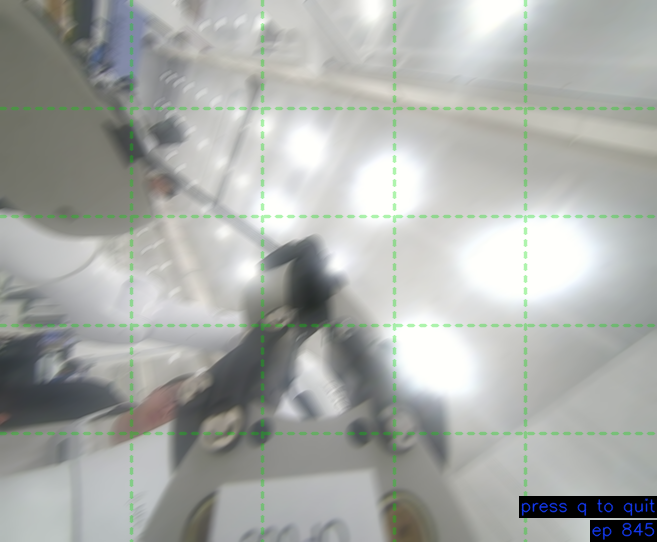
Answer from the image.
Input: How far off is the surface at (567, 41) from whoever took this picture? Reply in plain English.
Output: From where the picture was taken, the surface at (567, 41) is about 3.30 m away.
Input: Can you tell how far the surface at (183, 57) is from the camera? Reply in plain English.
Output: Measured from the camera, the surface at (183, 57) is 6.54 m away.
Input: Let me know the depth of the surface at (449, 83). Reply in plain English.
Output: From where the picture was taken, the surface at (449, 83) is about 4.01 m away.
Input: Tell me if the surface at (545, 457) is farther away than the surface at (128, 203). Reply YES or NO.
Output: YES
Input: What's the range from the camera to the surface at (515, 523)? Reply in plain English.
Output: The camera depth at the surface at (515, 523) is 4.30 m.
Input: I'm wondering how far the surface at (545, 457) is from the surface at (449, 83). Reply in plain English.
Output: distance from the surface at (449, 83) to the surface at (545, 457) is roughly 6.90 m
